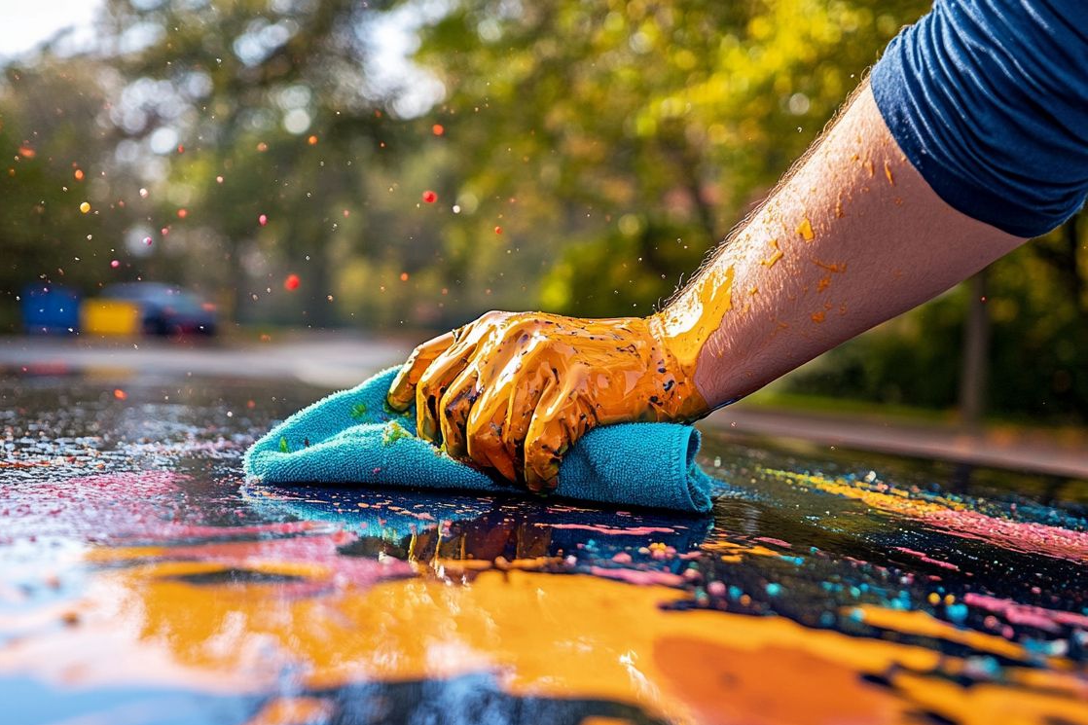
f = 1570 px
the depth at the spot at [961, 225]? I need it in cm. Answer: 82.5 cm
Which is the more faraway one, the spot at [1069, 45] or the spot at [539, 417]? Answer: the spot at [539, 417]
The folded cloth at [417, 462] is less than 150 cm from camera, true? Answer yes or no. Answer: yes
